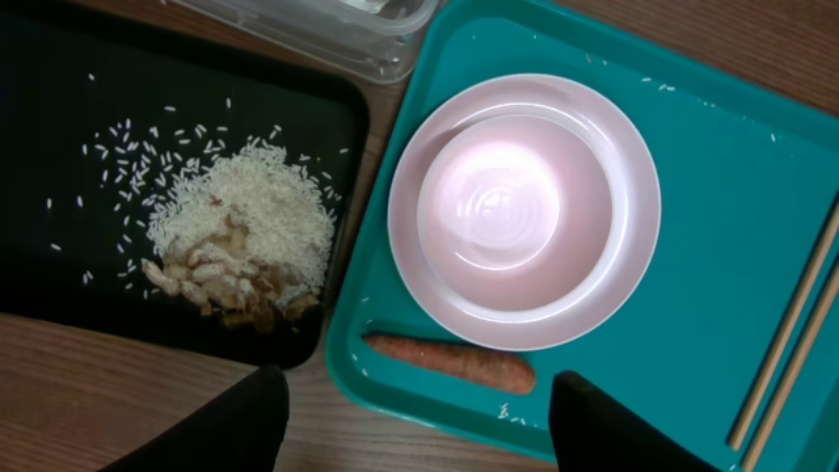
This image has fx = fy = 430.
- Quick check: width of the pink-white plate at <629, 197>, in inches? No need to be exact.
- 7 inches
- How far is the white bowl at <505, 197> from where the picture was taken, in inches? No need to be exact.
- 12 inches
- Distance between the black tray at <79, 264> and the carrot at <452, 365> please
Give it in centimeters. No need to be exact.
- 27 centimeters
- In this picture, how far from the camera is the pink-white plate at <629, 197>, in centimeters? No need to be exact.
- 30 centimeters
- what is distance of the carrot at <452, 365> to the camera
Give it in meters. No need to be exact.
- 0.30 meters
